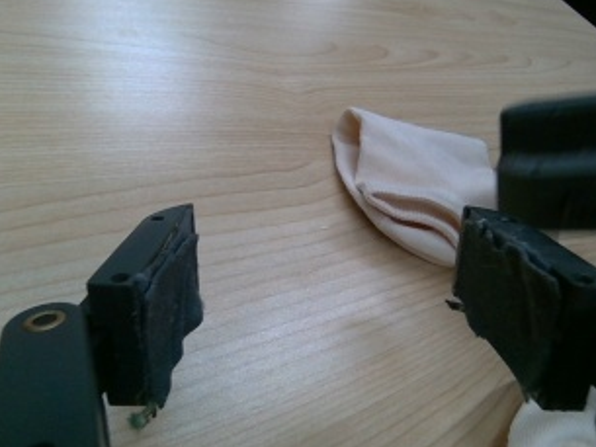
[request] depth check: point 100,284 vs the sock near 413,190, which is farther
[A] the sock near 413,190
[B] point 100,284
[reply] [A] the sock near 413,190
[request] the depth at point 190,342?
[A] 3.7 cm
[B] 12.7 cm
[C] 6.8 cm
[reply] [B] 12.7 cm
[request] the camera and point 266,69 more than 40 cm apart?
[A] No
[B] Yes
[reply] [A] No
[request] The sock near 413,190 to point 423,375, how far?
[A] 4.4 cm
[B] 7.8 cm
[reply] [B] 7.8 cm
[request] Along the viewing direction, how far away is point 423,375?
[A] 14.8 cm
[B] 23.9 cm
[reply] [A] 14.8 cm
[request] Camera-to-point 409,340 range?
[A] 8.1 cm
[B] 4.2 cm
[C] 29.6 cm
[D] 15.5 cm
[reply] [D] 15.5 cm
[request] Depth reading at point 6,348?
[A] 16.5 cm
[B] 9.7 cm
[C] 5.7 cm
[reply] [C] 5.7 cm
